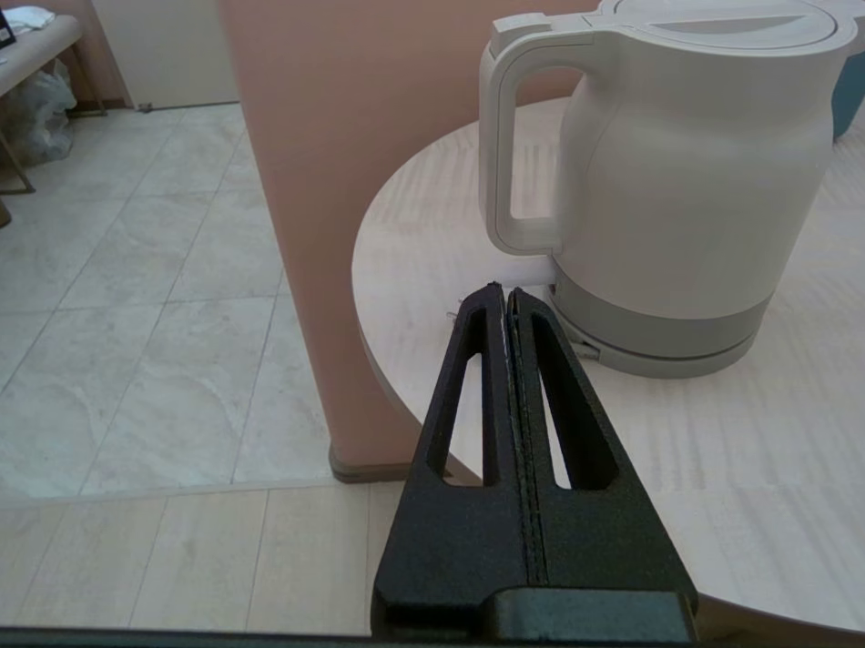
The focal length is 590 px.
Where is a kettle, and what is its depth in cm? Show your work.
Location: (688, 182)
Opposite edges: (479, 189), (818, 189)
Size in pixels = 818 − 479 = 339 px
Actual size ≈ 17.3 cm
Distance from the camera = focal length × actual size / size in pixels = 590 × 17.3 / 339 = 30.1 cm
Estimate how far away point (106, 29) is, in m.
2.440
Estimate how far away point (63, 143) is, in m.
2.289
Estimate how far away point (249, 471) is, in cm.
126.0
